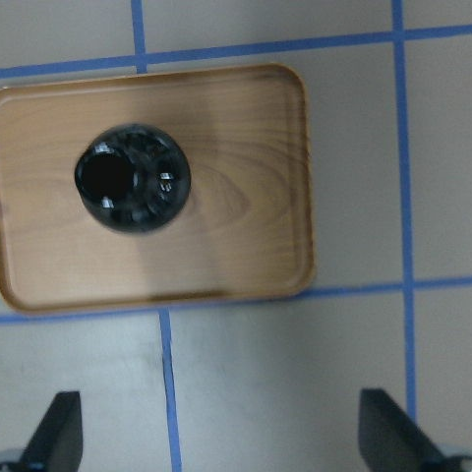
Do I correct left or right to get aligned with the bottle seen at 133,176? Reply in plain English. Left, that's it.
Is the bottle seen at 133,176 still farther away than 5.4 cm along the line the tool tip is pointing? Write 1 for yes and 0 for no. 1
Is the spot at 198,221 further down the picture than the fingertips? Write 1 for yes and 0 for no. 0.
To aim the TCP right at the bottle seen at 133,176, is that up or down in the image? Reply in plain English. The gripper should go up.
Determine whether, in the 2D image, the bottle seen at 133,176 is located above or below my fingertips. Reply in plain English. The bottle seen at 133,176 appears above the fingertips in the 2D image.
